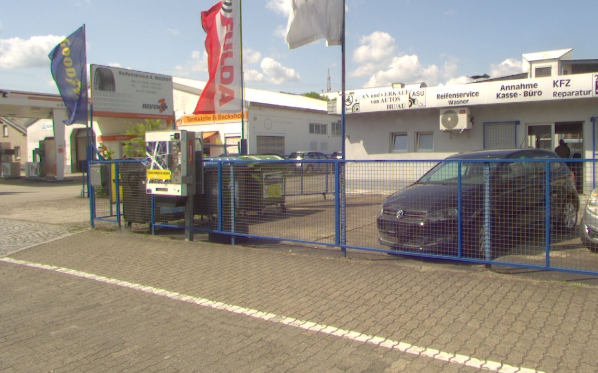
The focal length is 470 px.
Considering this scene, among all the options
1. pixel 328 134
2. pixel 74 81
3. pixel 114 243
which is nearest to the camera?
pixel 114 243

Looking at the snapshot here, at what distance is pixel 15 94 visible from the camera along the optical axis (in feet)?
91.5

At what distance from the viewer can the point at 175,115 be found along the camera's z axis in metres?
11.5

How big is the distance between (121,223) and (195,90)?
81.9ft

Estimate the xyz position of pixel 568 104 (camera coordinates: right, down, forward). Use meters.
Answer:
(7.66, -2.25, 12.45)

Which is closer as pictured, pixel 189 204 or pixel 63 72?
pixel 189 204

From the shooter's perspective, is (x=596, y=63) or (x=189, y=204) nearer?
(x=189, y=204)

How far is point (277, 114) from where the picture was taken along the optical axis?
32.5 metres

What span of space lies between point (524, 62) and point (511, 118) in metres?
68.0

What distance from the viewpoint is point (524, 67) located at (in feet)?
236

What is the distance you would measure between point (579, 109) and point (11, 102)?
92.2ft

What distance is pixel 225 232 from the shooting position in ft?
26.0

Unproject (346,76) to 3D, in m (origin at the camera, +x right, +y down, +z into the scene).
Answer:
(0.66, -1.44, 6.29)

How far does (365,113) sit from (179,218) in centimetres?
807

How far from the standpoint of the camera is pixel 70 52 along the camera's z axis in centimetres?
1809

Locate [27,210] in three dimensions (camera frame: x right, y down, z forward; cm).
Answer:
(-733, 59, 1397)

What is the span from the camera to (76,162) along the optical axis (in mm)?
44454

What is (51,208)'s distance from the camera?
556 inches

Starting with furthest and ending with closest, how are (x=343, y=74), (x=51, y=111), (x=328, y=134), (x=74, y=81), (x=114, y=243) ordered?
(x=328, y=134) > (x=51, y=111) > (x=74, y=81) > (x=114, y=243) > (x=343, y=74)

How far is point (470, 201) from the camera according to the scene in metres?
5.15

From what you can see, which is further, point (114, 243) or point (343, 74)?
point (114, 243)

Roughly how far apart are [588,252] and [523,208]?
6.68 feet

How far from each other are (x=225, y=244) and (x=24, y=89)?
2521cm
